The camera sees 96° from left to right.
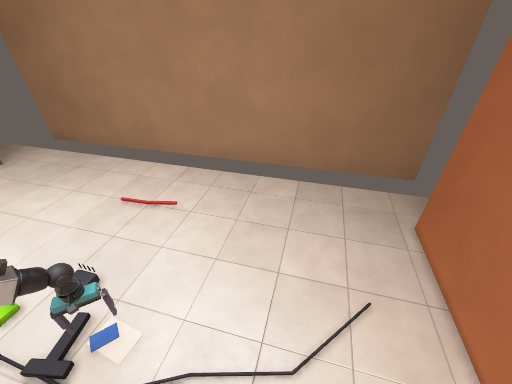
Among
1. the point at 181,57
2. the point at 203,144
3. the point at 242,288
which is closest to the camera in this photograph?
the point at 242,288

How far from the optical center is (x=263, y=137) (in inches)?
81.94

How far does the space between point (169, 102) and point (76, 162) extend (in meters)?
1.10

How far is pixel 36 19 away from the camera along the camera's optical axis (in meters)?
2.05

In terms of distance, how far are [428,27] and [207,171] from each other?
5.999 feet

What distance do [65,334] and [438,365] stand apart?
142.3cm

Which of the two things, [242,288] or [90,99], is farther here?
[90,99]

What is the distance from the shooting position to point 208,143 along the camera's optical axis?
7.436 ft

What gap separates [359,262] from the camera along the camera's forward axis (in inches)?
48.64

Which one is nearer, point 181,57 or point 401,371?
point 401,371

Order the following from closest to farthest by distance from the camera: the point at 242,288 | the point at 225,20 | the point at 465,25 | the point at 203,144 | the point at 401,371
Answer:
the point at 401,371 < the point at 242,288 < the point at 465,25 < the point at 225,20 < the point at 203,144

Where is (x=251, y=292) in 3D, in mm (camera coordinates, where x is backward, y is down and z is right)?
(-1095, 475, -21)

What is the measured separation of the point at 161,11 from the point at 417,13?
1.75 meters

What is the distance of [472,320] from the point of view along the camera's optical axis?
0.88m

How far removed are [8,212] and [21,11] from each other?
1821 millimetres

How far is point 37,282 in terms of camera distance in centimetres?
64.9

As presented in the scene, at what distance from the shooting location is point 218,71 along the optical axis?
73.92 inches

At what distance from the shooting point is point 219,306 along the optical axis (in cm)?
103.9

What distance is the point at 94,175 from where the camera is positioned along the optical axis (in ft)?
6.71

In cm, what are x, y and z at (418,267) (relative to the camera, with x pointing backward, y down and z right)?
(-120.6, 39.3, 84.5)

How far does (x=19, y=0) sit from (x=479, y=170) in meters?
3.50

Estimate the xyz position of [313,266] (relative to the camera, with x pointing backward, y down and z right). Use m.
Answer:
(-1.216, 0.391, 0.302)
